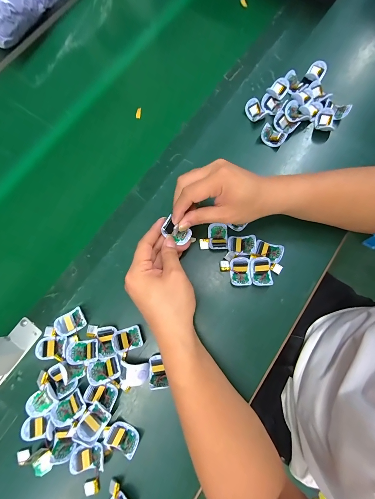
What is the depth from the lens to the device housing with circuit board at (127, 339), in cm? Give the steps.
Opposite edges: (112, 343), (141, 334)
Physical span across the view ≈ 4.5 cm
Span in the image = √((141 - 112)² + (343 - 334)²) = 30 px
Focal length ≈ 240 px
Depth = focal length · physical span / span in the image = 240 · 4.5 / 30 = 36.0 cm
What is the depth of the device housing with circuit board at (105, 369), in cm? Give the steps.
Opposite edges: (86, 376), (120, 366)
Physical span across the view ≈ 4.7 cm
Span in the image = √((120 - 86)² + (376 - 366)²) = 35 px
Depth = focal length · physical span / span in the image = 240 · 4.7 / 35 = 32.2 cm
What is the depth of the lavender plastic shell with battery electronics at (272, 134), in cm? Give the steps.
Opposite edges: (262, 128), (283, 142)
Physical span across the view ≈ 4.4 cm
Span in the image = √((283 - 262)² + (142 - 128)²) = 25 px
Depth = focal length · physical span / span in the image = 240 · 4.4 / 25 = 42.2 cm
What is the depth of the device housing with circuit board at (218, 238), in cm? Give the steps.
Opposite edges: (217, 222), (217, 249)
Physical span across the view ≈ 4.3 cm
Span in the image = 249 - 222 = 27 px
Depth = focal length · physical span / span in the image = 240 · 4.3 / 27 = 38.2 cm
